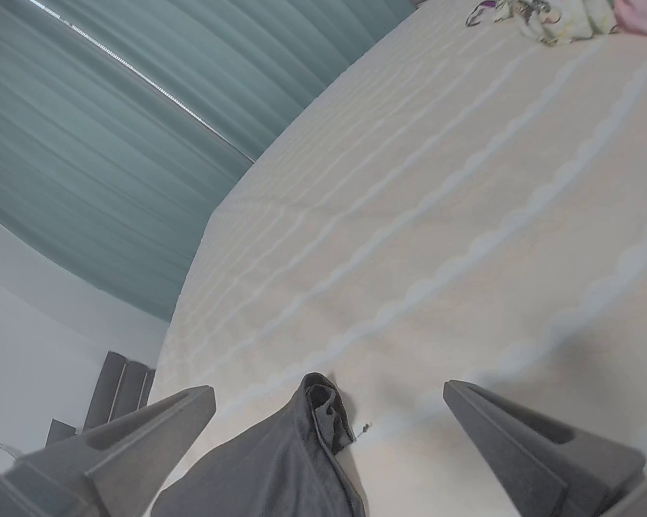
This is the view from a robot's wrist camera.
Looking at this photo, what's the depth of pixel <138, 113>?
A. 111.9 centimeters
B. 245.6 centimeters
A.
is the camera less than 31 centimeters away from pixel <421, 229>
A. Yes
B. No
A.
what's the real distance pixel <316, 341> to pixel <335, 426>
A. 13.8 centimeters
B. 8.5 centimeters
B.
